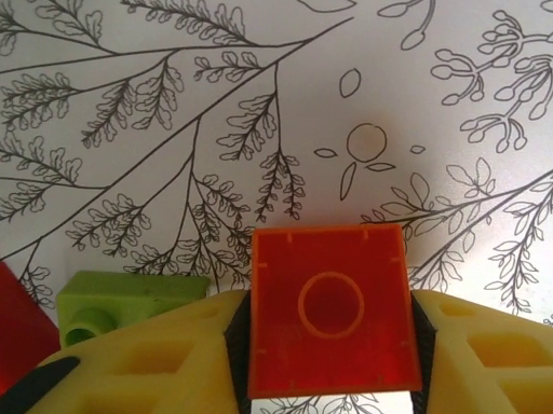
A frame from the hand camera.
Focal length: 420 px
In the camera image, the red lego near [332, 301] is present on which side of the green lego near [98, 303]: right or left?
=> Right
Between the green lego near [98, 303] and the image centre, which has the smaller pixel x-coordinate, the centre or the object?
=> The object
